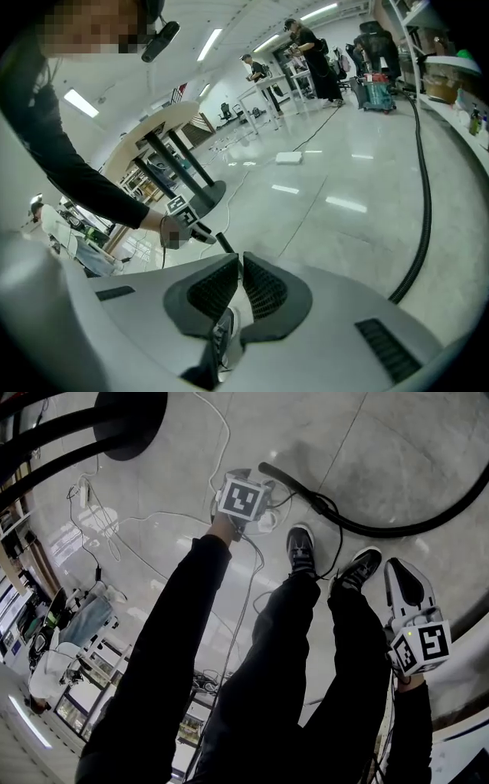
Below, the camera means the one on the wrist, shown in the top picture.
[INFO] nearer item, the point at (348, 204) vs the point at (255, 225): the point at (348, 204)
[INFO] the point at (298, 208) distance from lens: 58.4 cm
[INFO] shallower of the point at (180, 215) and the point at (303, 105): the point at (180, 215)
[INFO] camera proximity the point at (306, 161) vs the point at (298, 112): the point at (306, 161)
